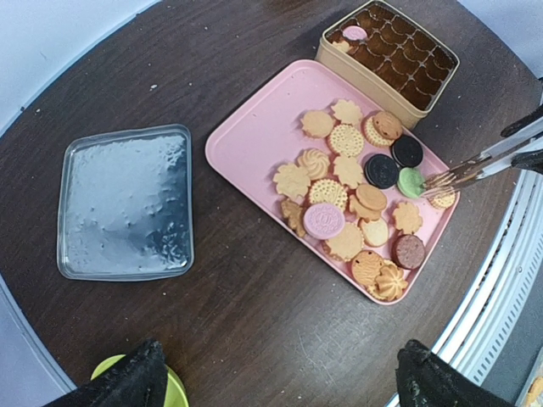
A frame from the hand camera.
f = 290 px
Need the farther of the point at (428, 303) and the point at (459, 155) from the camera. Answer: the point at (459, 155)
Need the farther of the point at (189, 310) and the point at (370, 30) from the camera. Answer: the point at (370, 30)
I'd like the distance from the camera to the point at (271, 354). Report lengths in centimeters. Roughly is fine. Answer: around 30 centimeters
From this vantage point, how far off is the point at (235, 203)? Report lengths in centimeters. Roughly is fine. Answer: around 33 centimeters
How far does the camera sit from the point at (242, 185)? Report lengths in centimeters. Roughly is fine. Answer: around 33 centimeters
I'm wondering how far the point at (189, 310) is from the point at (428, 303). Report lengths in centimeters. Roughly is fine. Answer: around 30 centimeters
Let me check the distance from the point at (370, 30) to the point at (459, 155). Report lengths in centimeters. Roughly is fine. Answer: around 24 centimeters
